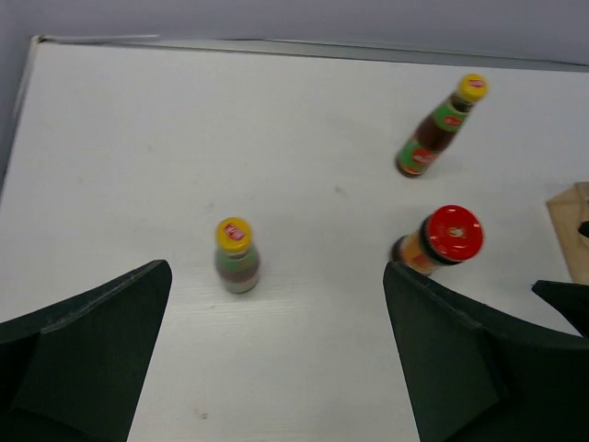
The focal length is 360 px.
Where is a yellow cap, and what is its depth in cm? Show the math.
Location: (234, 230)
Opposite edges: (215, 235), (251, 235)
Size in pixels = 251 - 215 = 36 px
Real size ~ 3.1 cm
Depth = focal length * real size / size in pixels = 360 * 3.1 / 36 = 31.0 cm
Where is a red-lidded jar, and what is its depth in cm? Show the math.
Location: (448, 237)
Opposite edges: (421, 222), (453, 264)
Size in pixels = sqrt((453 - 421)**2 + (264 - 222)**2) = 53 px
Real size ~ 5.7 cm
Depth = focal length * real size / size in pixels = 360 * 5.7 / 53 = 38.7 cm
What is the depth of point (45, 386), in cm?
7.3
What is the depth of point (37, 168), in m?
0.51
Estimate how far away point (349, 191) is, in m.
0.55
